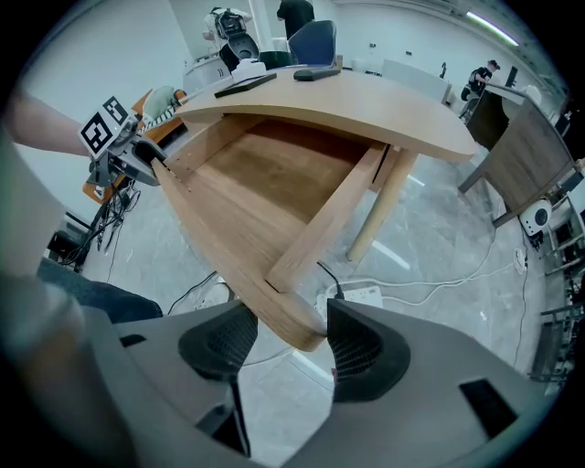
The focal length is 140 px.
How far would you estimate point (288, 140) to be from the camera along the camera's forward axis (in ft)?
0.676

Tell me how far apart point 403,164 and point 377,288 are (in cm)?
40.8

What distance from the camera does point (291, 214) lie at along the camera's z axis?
0.152 meters

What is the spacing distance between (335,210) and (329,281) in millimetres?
413

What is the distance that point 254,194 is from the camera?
169 mm

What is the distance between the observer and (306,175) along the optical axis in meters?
0.170

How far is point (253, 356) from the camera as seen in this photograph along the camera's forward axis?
15.27 inches

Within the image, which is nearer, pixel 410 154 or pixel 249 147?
pixel 410 154

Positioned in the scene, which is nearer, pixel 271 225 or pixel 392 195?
pixel 271 225

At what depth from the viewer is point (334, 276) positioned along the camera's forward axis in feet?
1.457

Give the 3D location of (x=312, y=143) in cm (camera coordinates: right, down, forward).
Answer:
(3.2, -13.9, 19.4)

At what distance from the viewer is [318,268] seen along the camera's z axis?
48.5 centimetres

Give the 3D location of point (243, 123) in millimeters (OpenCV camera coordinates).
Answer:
(-121, -270, 281)

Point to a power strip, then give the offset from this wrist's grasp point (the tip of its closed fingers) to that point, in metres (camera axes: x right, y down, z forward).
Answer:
(366,297), offset (0.255, 0.168, 0.294)

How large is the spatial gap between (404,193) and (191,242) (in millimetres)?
1108

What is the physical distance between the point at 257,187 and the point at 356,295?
44.3 centimetres

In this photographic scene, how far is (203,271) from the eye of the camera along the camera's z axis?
53.7cm

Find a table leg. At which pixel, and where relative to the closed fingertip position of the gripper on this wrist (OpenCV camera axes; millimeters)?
(385,206), offset (194, -104, 135)

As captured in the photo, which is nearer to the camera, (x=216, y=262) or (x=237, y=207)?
(x=216, y=262)
